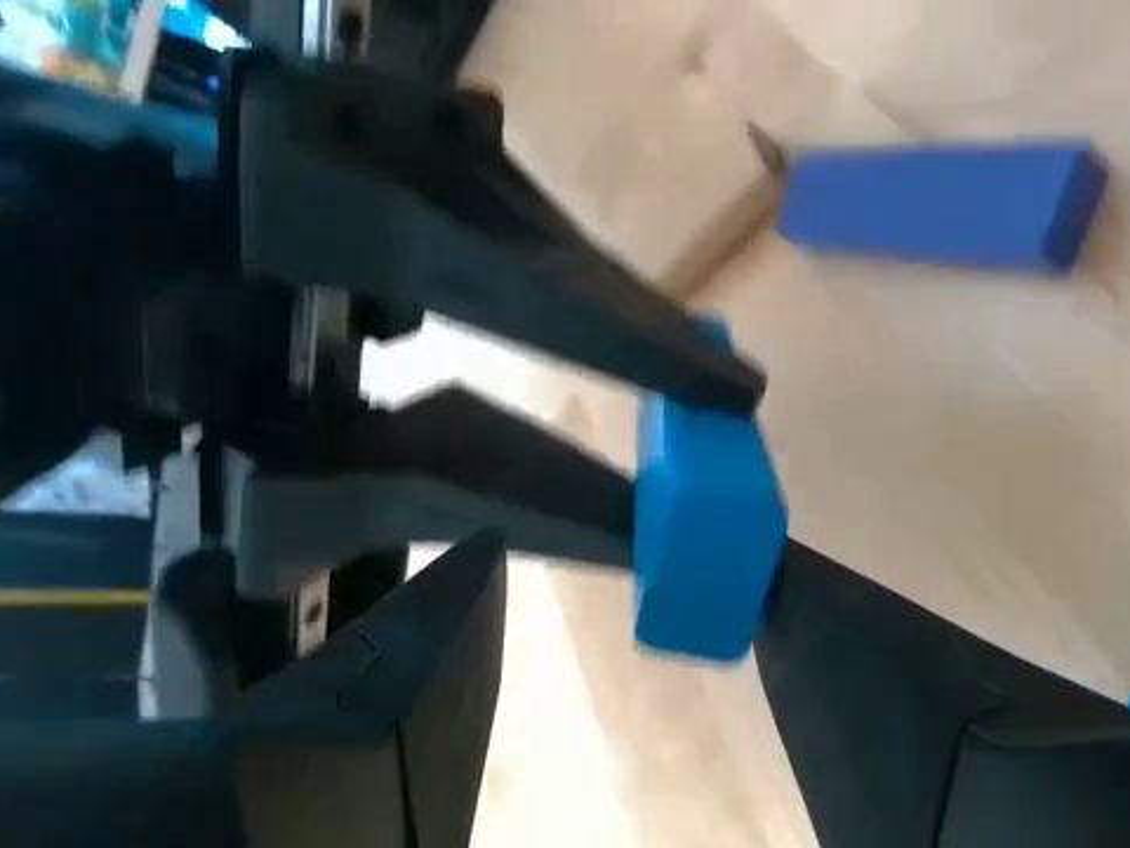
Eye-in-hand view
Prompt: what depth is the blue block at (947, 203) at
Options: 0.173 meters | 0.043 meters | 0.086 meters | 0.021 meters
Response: 0.173 meters

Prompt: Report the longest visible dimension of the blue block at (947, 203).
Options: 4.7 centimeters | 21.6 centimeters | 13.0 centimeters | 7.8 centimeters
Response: 7.8 centimeters

